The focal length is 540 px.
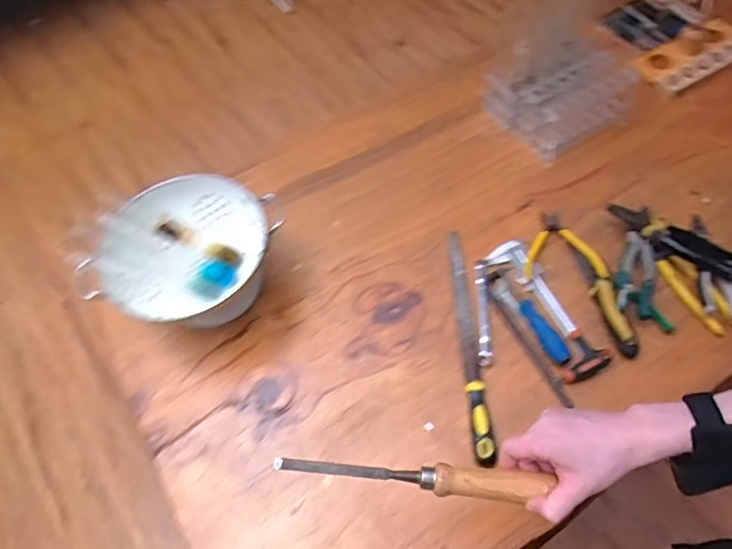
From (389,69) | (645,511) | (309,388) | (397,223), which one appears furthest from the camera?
(389,69)

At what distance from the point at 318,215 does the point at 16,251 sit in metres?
1.433

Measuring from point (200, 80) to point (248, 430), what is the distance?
1.732m

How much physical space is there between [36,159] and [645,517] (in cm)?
220.7

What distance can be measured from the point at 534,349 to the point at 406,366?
0.588 feet

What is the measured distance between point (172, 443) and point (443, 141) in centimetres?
61.8

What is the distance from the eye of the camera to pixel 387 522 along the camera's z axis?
0.650 m

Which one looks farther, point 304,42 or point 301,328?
point 304,42

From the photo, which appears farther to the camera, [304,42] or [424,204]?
[304,42]

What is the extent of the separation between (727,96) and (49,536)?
1.755 m

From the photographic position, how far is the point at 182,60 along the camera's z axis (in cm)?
216.9

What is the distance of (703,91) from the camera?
35.13 inches

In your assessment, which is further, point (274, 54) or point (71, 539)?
point (274, 54)

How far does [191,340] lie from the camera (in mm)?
775

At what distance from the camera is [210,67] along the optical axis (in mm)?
2108

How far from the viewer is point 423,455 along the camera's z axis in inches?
27.18

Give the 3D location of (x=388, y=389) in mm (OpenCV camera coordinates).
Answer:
(31, 155, 721)

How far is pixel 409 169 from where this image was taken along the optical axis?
35.19 inches

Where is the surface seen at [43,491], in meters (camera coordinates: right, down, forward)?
(-0.817, 0.552, 1.429)

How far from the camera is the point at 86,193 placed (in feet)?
6.225

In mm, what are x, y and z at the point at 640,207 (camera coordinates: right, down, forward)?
(417, -101, 789)

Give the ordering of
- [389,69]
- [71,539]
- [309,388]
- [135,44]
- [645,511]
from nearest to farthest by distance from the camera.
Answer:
1. [309,388]
2. [645,511]
3. [71,539]
4. [389,69]
5. [135,44]

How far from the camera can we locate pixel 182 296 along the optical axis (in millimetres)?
748
